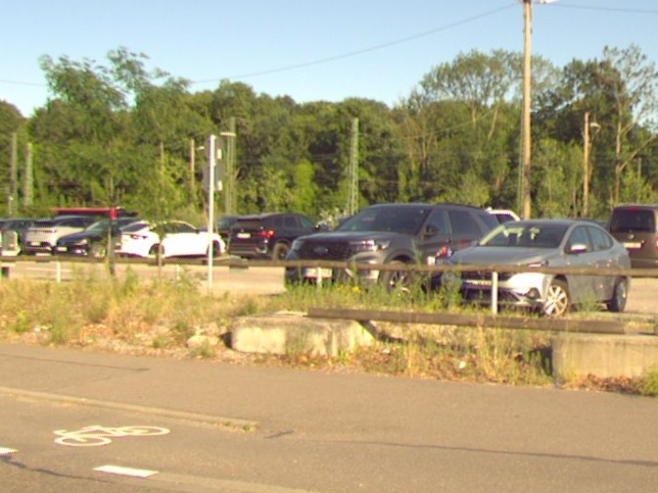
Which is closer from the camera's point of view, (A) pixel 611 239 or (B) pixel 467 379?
(B) pixel 467 379

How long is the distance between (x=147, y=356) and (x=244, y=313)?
1396 mm

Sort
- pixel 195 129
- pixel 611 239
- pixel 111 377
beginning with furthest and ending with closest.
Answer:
pixel 195 129 → pixel 611 239 → pixel 111 377

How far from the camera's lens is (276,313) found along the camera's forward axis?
41.4 ft

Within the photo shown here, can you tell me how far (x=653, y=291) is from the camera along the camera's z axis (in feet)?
69.2

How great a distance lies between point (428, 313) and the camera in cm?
1275

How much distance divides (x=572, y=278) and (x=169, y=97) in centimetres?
835

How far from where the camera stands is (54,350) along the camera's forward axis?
13.4 metres

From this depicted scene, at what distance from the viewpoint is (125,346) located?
43.3 feet

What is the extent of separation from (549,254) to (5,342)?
750cm

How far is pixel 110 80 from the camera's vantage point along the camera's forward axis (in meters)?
17.5

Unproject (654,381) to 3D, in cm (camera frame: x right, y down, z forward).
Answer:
(277, 113, 842)

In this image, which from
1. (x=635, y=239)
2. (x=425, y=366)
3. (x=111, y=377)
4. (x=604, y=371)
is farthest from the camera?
(x=635, y=239)

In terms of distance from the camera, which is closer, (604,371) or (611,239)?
(604,371)

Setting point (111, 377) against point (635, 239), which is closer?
point (111, 377)

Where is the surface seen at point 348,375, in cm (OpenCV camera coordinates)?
(23, 127, 1046)

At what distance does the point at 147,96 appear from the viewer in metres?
17.3

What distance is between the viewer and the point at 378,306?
12313mm

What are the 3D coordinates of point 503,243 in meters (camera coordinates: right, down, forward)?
(2.62, -0.05, 15.04)

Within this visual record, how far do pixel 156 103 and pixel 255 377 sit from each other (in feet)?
26.6

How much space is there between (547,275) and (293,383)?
4959 mm

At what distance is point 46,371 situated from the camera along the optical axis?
11.9 meters

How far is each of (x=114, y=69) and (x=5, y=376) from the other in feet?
22.9
